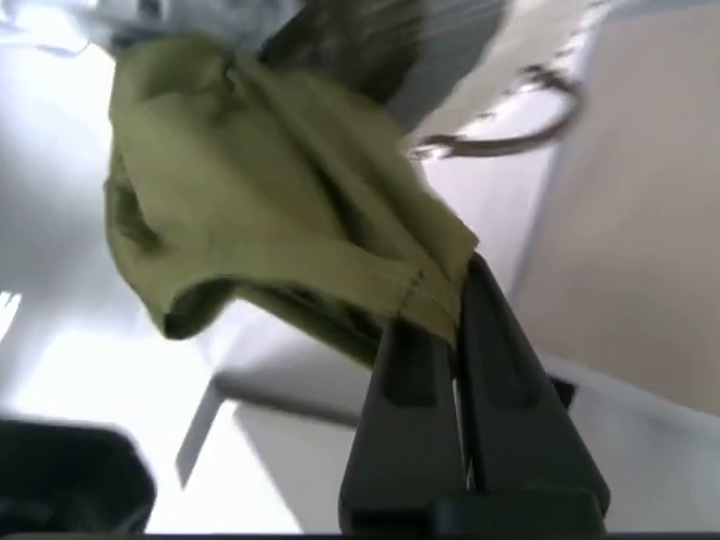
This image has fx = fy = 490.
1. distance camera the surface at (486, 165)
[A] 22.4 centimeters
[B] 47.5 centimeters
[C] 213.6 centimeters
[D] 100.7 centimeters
D
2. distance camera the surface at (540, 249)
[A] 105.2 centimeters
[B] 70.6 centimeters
A
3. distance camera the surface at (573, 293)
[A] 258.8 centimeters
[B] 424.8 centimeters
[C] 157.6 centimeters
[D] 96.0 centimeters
D
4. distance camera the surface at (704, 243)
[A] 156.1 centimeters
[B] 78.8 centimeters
B
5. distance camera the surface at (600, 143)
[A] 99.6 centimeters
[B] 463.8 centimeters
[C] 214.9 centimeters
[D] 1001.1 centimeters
A
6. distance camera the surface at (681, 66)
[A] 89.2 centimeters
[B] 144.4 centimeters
A
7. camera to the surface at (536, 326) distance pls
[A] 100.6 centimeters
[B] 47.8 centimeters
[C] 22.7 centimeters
A
